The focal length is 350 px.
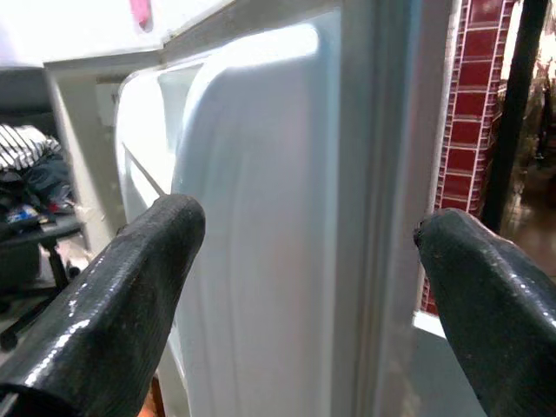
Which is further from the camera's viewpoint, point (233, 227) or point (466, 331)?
point (233, 227)

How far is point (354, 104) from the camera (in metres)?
0.158

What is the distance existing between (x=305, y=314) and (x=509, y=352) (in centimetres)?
13.9

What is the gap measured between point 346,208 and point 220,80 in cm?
8.4

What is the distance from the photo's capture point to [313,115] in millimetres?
159

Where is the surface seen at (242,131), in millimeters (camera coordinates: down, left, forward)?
(-33, 16, 161)

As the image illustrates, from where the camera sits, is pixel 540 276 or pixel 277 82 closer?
pixel 540 276

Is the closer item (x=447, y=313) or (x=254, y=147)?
(x=447, y=313)

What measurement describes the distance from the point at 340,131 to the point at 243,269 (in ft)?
0.287

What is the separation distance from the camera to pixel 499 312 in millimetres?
68

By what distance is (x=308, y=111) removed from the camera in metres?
0.158

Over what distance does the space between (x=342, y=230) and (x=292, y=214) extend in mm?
27

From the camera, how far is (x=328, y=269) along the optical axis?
7.36 inches

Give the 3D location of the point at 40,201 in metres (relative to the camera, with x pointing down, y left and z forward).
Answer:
(-0.011, 0.794, 1.170)

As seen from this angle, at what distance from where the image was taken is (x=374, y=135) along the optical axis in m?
0.162

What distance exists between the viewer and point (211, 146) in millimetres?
161

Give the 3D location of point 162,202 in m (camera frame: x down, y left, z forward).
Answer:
(0.000, 0.030, 0.092)

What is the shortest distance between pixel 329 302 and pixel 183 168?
0.107 m

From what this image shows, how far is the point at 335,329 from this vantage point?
0.671 ft

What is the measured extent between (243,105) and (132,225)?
9.5 centimetres

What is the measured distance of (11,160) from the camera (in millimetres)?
1210
